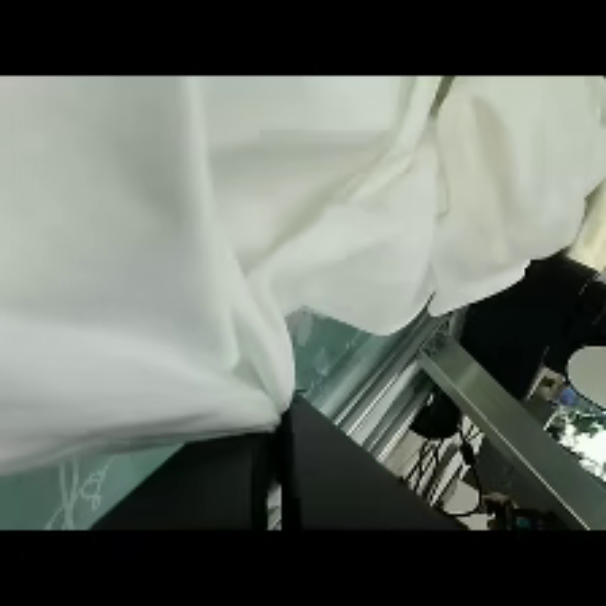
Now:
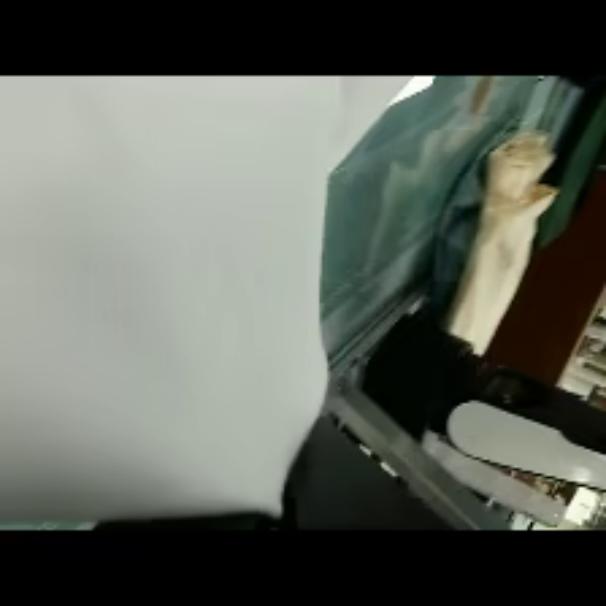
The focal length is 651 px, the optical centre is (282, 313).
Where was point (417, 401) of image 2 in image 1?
[508, 344]
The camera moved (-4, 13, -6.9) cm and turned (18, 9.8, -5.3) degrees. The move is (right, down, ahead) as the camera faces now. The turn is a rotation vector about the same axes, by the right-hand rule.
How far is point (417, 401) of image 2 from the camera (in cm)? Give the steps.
Same point in image 1: (508, 344)
Lens distortion: small
Without the rotation = (508, 344) rotated by (-18, -9.8, 5.3) degrees = (386, 570)
Parallax in y = 570 - 401 = 169 px
Pixels from centre = 570 - 313 = 257 px
Depth = (focal length * move down - pixels from centre * move ahead) / parallax = (651 * 13 - 257 * (-6.9)) / 169 = (8463 - (-1773.3)) / 169 = 10236.3 / 169 = 60.6 cm
